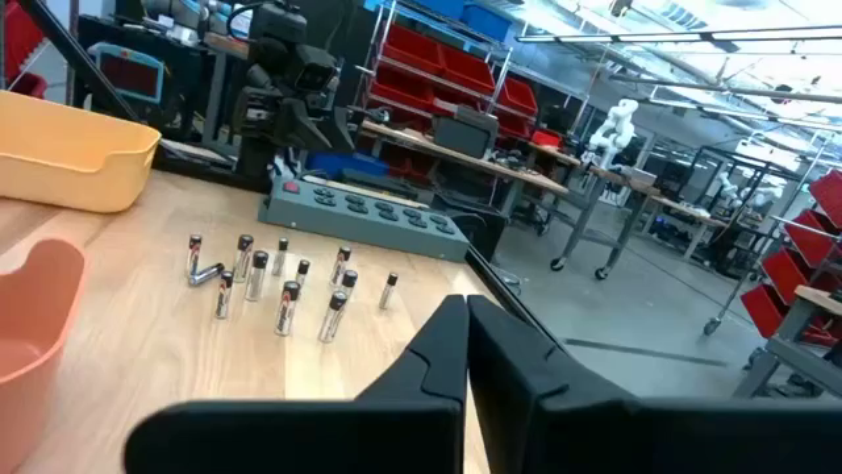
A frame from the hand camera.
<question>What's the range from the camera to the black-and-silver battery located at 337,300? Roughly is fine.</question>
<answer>384 mm</answer>
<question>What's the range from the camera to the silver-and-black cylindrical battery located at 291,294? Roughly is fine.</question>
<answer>375 mm</answer>
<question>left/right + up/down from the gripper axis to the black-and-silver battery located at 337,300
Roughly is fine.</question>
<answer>89 mm left / 130 mm down</answer>
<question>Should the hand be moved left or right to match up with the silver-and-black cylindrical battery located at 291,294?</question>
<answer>left</answer>
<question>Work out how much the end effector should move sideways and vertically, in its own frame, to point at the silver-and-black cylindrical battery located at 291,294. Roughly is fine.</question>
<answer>127 mm left / 121 mm down</answer>
